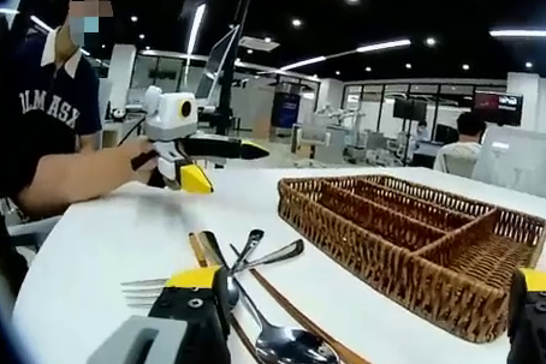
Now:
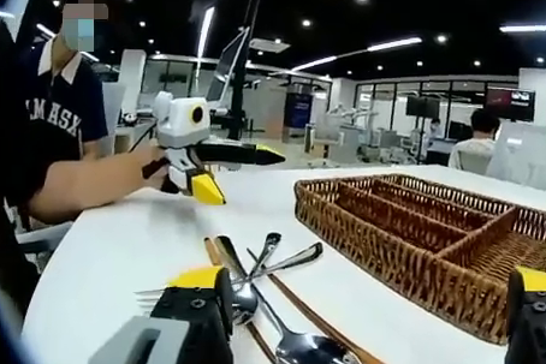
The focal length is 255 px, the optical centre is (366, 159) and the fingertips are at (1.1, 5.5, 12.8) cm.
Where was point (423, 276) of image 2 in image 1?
[401, 274]
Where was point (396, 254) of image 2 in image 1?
[374, 251]
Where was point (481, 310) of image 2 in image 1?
[457, 308]
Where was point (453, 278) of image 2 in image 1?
[430, 275]
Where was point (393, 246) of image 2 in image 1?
[372, 244]
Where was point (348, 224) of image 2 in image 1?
[329, 221]
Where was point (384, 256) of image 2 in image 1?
[363, 254]
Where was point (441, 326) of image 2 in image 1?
[418, 323]
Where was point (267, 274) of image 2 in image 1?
[249, 269]
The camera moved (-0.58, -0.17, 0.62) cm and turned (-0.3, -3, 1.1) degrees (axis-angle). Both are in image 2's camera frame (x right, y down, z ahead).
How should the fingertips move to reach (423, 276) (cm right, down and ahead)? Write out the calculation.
Same point in image 1: (401, 274)
Lens distortion: too large to triangulate
Depth ~ 19.2 cm
Right of the camera ~ 4.8 cm
Down from the camera ~ 9.8 cm
Offset = (right, down, depth) - fingertips = (4.8, 9.8, 19.2) - (1.1, 5.5, 12.8) = (3.7, 4.3, 6.4) cm
Would closing now pinch that exact spot? no
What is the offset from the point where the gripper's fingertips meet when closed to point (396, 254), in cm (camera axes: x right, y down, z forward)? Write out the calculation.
Same point in image 1: (374, 251)
Lens distortion: small
Without the rotation = (374, 251) rotated by (0.3, 3, -1.1) degrees = (389, 249)
Disparity in x = 389 - 396 = -7 px, too small to triangulate
Depth ~ 21.5 cm
Right of the camera ~ 2.7 cm
Down from the camera ~ 8.5 cm
Offset = (right, down, depth) - fingertips = (2.7, 8.5, 21.5) - (1.1, 5.5, 12.8) = (1.6, 3.0, 8.7) cm
Would closing now pinch that exact spot? no
